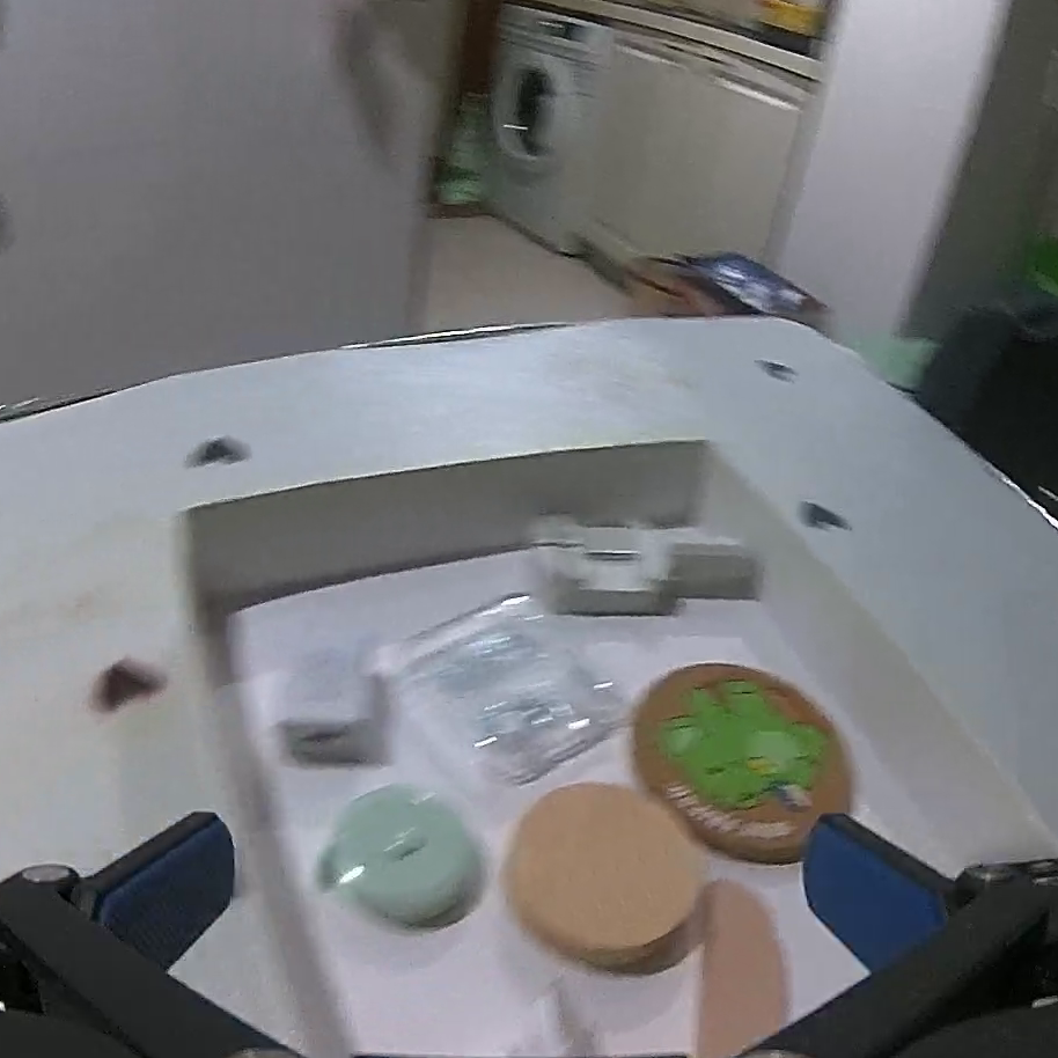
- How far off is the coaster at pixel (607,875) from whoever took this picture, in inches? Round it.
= 11
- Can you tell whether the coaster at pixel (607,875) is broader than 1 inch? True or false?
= True
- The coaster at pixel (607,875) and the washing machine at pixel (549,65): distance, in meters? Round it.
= 2.87
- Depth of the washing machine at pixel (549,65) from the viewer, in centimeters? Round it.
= 242
